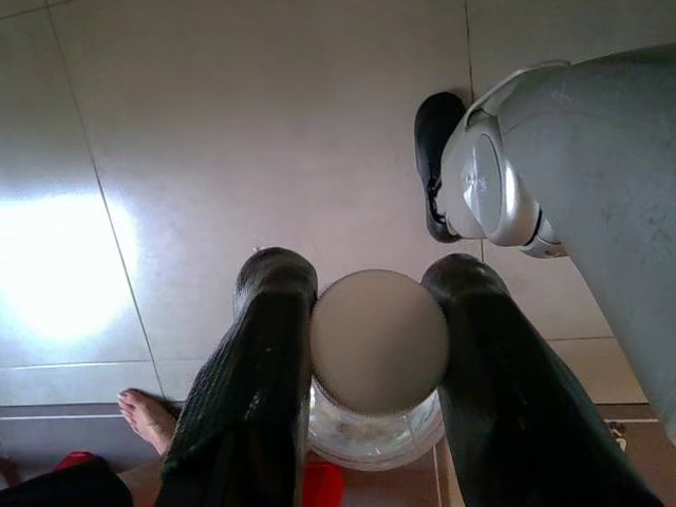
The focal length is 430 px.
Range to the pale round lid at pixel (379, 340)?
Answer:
about 7.8 cm
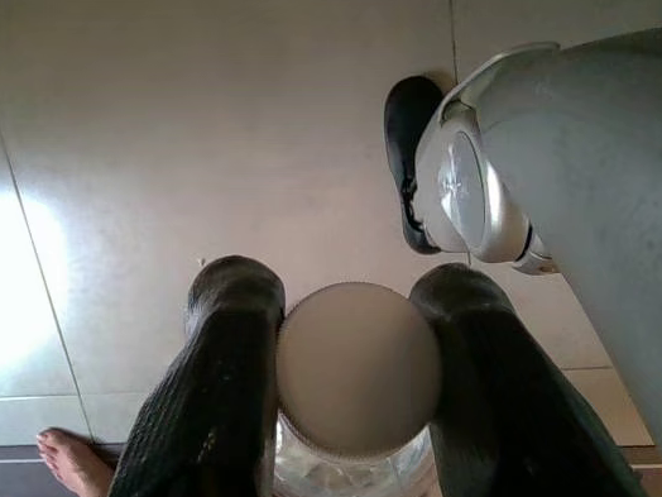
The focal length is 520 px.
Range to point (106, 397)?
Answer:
about 76.0 cm
